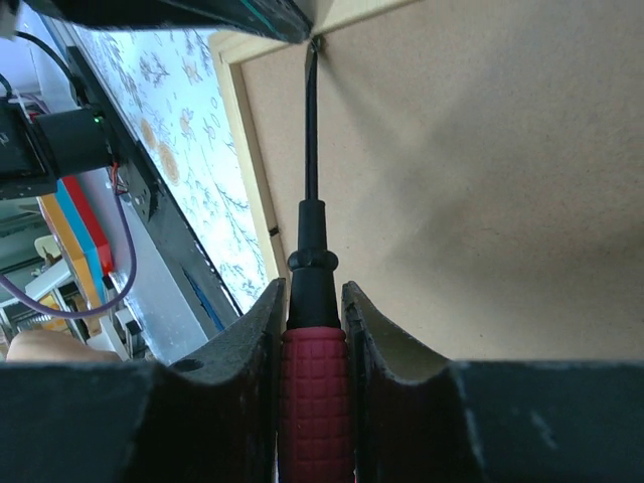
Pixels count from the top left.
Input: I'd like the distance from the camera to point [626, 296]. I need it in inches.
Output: 4.0 inches
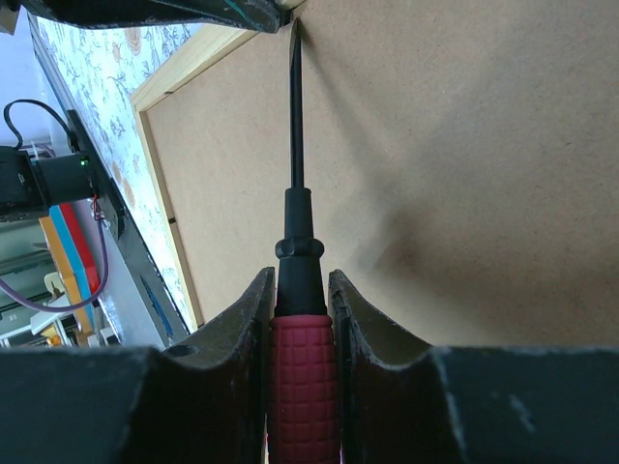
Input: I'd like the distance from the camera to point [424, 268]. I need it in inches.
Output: 5.2 inches
